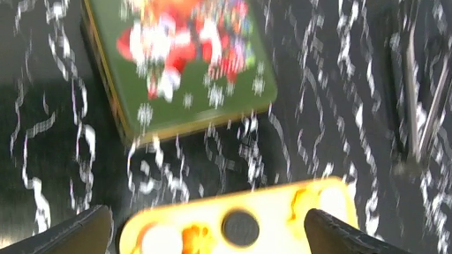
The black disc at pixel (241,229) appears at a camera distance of 39.7 centimeters.
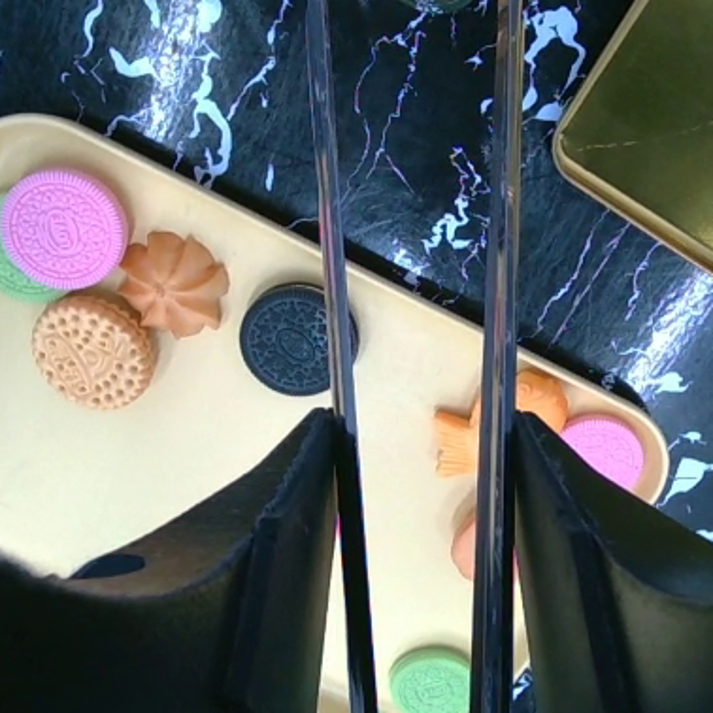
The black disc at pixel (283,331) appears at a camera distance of 28.9 centimeters.
